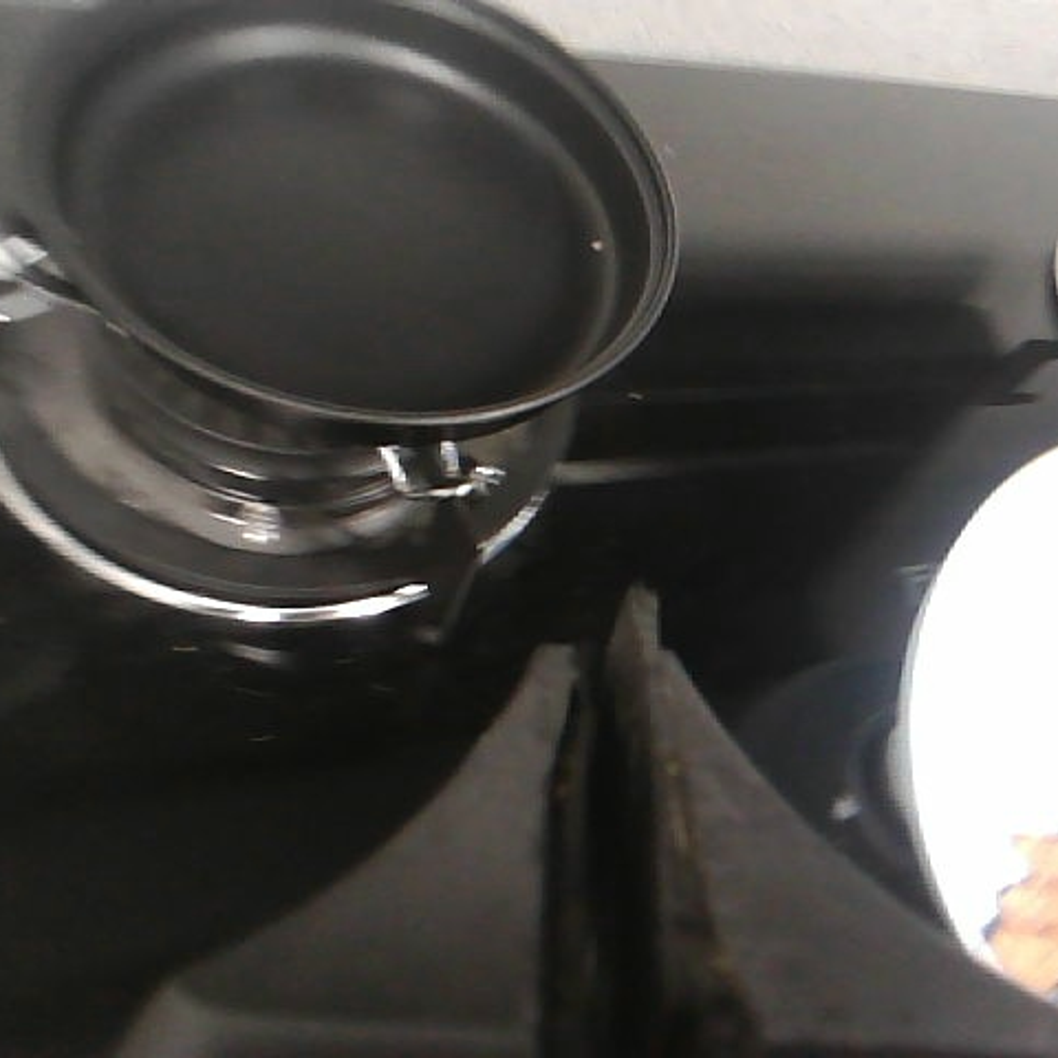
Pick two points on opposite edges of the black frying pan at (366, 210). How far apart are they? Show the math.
Actual size ≈ 16.6 cm
Opposite edges: (25, 213), (671, 213)
Size in the image = 671 − 25 = 646 px
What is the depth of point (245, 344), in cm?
27.2
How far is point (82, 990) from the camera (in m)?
0.245
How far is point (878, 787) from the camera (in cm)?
33.1
